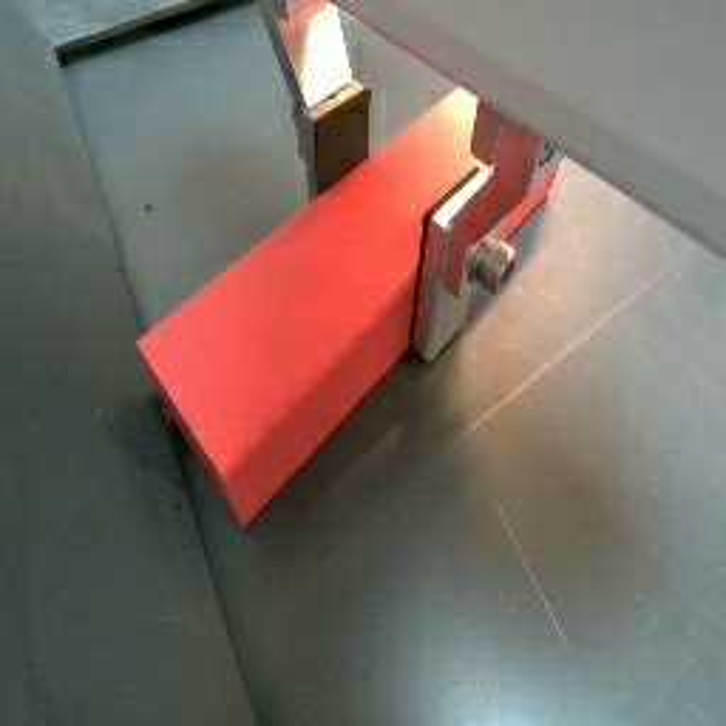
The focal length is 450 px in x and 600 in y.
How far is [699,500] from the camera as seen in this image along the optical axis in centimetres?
11.7

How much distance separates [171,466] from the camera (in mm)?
114

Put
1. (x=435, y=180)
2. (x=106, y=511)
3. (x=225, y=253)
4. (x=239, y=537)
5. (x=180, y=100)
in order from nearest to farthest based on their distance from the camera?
(x=106, y=511) → (x=239, y=537) → (x=435, y=180) → (x=225, y=253) → (x=180, y=100)

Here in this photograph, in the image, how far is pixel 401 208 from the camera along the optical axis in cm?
13.2

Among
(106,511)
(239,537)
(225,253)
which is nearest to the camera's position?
(106,511)

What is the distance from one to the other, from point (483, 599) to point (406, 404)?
46 mm

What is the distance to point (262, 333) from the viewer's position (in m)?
0.11

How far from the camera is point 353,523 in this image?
11.6cm

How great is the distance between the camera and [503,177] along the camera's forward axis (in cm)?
10.3

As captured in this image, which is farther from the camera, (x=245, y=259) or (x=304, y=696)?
(x=245, y=259)

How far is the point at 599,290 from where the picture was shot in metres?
0.15

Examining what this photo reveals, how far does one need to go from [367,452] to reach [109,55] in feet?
0.78

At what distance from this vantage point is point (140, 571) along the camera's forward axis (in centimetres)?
9.0

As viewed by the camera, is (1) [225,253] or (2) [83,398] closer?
(2) [83,398]

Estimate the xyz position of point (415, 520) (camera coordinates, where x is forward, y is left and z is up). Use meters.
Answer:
(0.116, -0.016, -0.030)

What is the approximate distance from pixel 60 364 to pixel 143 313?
4.8 cm

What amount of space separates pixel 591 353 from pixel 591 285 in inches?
0.95

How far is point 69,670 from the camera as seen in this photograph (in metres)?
0.07

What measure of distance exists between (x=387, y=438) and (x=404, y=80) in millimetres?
159

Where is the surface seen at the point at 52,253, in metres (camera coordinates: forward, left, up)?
(0.129, 0.088, 0.025)

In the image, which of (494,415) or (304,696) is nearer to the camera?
(304,696)

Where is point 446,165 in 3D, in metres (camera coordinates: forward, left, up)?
(0.141, -0.029, 0.048)

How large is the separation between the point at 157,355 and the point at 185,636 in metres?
0.05
